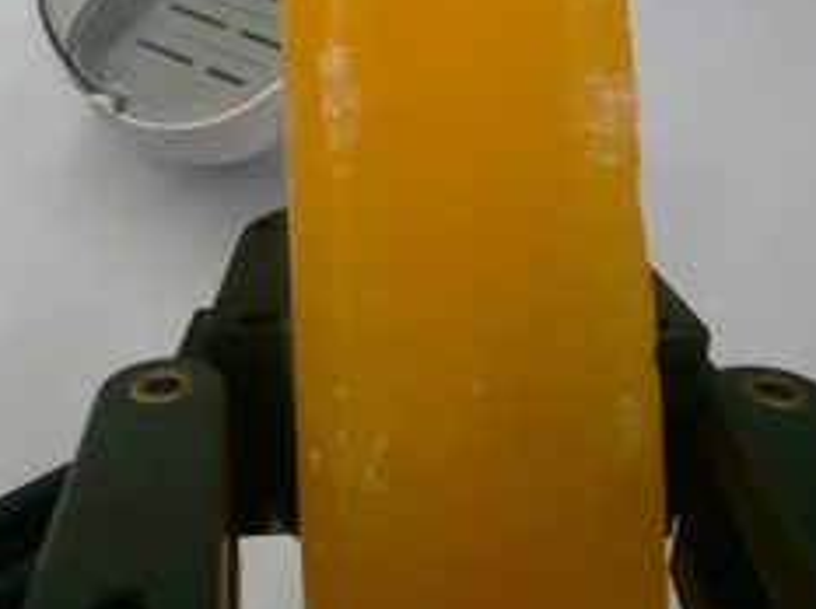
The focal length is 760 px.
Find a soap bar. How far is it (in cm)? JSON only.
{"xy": [481, 439], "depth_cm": 7.2}
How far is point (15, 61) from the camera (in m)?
0.27
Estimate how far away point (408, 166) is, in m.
0.07
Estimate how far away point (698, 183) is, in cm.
25.8
